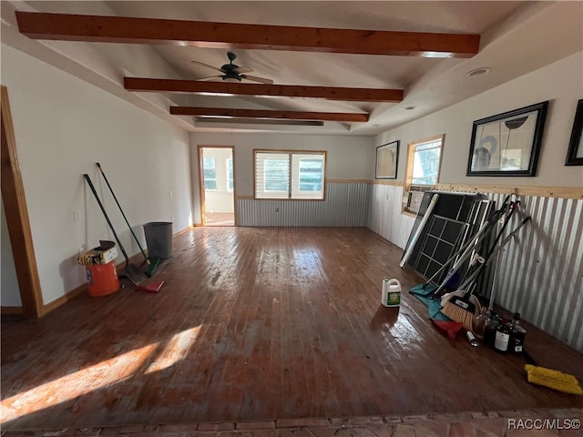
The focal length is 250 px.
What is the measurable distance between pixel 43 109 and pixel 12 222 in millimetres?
1121

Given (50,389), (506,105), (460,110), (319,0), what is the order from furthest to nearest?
(460,110) → (506,105) → (319,0) → (50,389)

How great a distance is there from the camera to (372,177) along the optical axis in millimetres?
6793

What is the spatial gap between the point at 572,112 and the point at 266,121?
16.9ft

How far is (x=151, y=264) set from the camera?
3615 mm

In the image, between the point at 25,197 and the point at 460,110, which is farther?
the point at 460,110

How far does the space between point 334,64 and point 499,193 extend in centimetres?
251

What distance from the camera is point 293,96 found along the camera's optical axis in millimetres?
3615

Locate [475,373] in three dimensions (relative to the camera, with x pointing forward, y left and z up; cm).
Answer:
(180, -133, -113)

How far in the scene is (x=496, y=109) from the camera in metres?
2.81

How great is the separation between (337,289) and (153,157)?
4031 millimetres

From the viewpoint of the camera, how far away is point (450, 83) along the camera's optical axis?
277 cm

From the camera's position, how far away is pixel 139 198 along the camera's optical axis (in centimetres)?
418

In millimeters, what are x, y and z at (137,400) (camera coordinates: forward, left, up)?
(1549, 966, -1137)

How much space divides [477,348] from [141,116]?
542 cm

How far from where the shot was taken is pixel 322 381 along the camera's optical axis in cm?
171

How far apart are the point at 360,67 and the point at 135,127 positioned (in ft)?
11.7

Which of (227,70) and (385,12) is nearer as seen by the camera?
(385,12)

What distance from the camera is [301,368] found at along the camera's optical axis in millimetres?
1825

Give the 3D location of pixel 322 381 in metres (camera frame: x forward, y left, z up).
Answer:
(1.72, -0.21, -1.13)

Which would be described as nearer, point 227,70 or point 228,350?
point 228,350

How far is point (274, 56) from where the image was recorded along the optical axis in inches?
132

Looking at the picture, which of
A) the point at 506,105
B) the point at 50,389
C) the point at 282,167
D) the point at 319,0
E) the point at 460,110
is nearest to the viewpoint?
the point at 50,389
